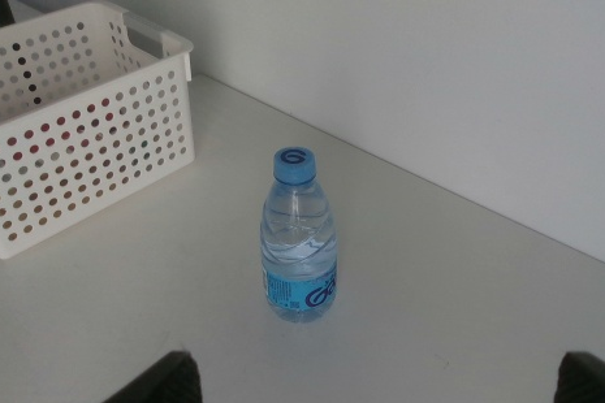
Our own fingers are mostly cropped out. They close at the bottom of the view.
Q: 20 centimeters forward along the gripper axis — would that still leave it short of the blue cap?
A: yes
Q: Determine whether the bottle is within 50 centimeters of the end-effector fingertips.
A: yes
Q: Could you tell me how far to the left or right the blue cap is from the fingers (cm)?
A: left: 5.2 centimeters
